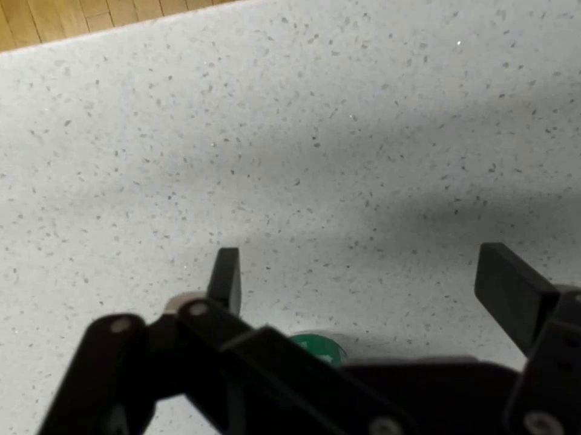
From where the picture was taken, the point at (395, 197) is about 25.3 centimeters away.
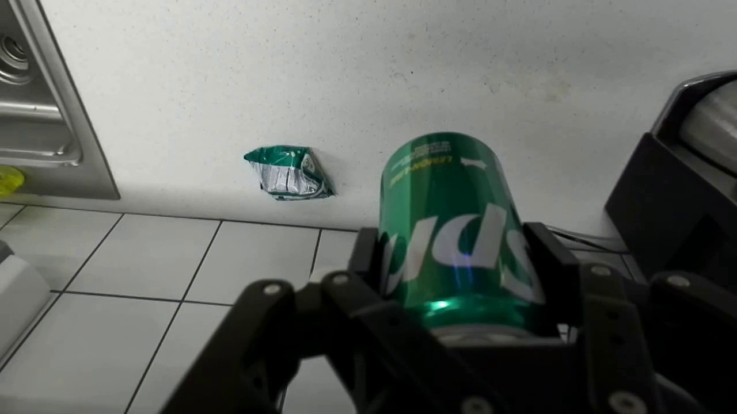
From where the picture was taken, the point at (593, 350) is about 8.2 centimeters away.
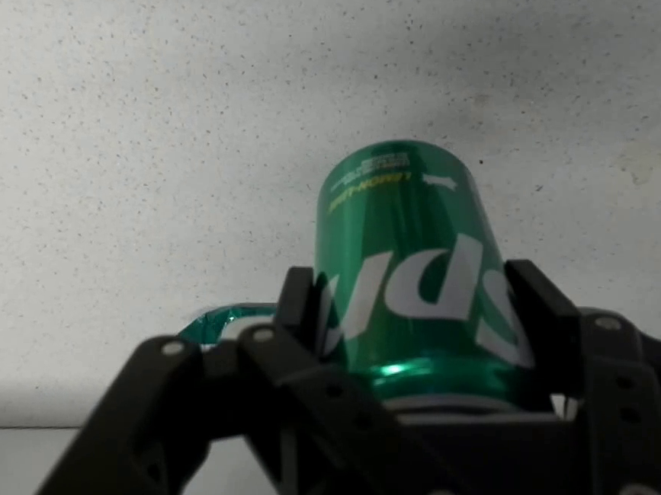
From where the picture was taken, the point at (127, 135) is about 43.3 centimeters away.
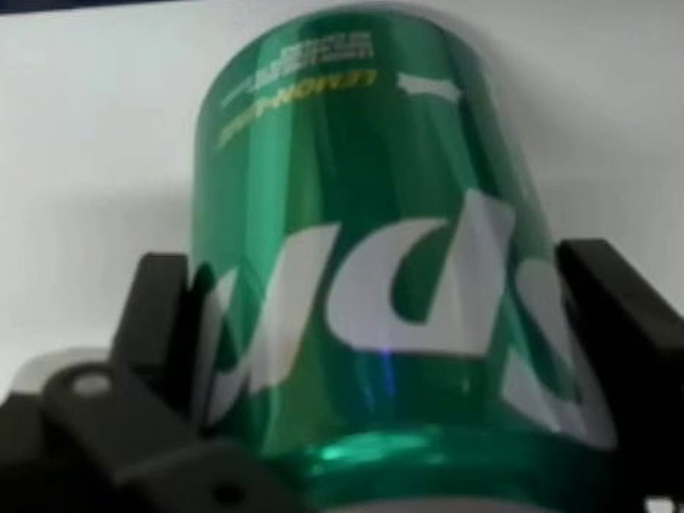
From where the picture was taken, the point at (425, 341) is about 13.0 centimeters away.
